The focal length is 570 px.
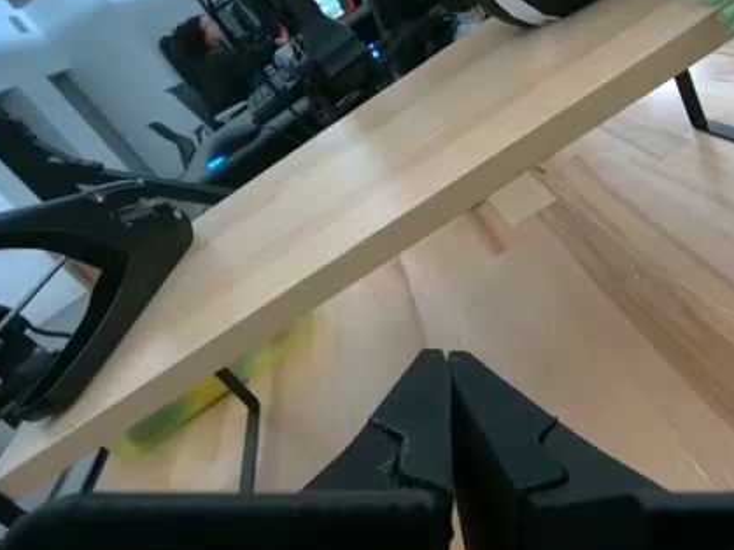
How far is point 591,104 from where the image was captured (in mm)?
185

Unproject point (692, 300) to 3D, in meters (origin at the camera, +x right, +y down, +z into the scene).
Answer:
(0.167, 0.013, 0.284)

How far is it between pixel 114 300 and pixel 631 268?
28.1 cm

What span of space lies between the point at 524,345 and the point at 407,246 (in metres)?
0.162

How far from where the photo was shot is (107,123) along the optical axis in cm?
417.0

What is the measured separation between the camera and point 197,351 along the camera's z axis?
0.687 ft

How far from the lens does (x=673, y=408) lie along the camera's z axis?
0.804 feet

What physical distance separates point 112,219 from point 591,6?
0.820 ft

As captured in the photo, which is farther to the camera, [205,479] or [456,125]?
[205,479]

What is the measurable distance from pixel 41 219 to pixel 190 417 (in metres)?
0.285

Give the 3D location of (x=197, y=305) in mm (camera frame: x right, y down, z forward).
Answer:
(-72, 13, 248)

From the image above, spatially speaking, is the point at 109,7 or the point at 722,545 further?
the point at 109,7

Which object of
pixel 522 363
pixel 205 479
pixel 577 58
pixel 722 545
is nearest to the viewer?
pixel 722 545

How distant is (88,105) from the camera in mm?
4097

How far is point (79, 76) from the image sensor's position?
13.139 feet

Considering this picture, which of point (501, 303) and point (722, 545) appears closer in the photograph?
point (722, 545)

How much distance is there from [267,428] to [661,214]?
0.307m

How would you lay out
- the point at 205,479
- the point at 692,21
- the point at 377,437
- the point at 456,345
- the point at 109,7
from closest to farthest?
the point at 377,437 → the point at 692,21 → the point at 456,345 → the point at 205,479 → the point at 109,7

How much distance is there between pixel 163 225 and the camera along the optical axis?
31.9cm

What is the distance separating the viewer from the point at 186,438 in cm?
47.8

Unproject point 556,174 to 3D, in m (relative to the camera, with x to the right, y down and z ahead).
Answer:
(0.156, -0.083, 0.465)

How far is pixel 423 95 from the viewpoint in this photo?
0.302 metres

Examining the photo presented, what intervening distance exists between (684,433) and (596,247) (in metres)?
0.154
